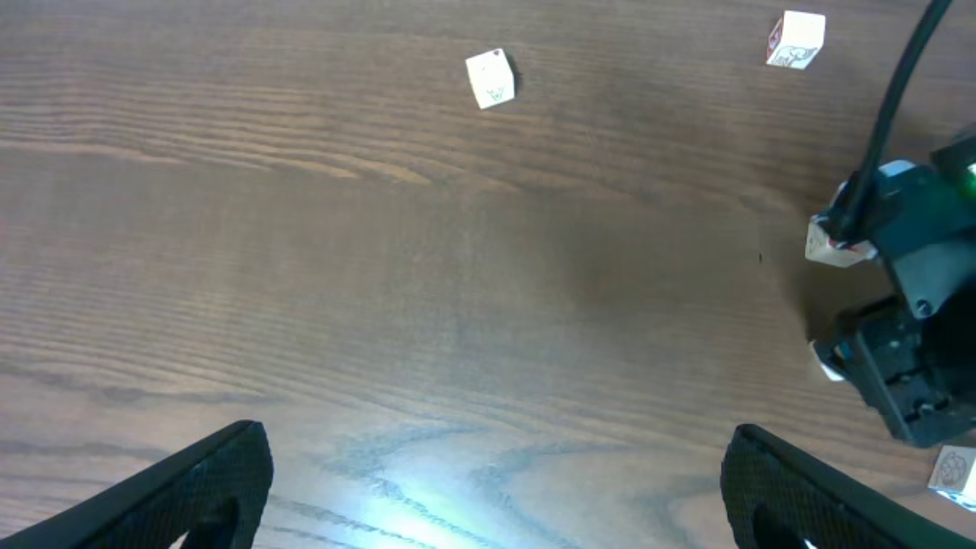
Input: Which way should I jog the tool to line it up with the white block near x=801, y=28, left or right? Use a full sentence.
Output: In the photo, the white block near x=801, y=28 is found to the right of the gripper.
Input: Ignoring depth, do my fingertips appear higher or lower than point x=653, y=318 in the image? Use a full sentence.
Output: In the image, the fingertips appear lower than point x=653, y=318.
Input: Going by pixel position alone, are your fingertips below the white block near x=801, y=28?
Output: Yes.
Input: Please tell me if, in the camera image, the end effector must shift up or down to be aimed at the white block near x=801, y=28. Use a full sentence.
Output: In the wrist camera image, pointing straight at the white block near x=801, y=28 requires the gripper to move up.
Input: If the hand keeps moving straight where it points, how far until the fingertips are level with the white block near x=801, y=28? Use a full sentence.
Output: In the gripper's forward direction, the gap from the tips to the white block near x=801, y=28 measures 0.353 metres.
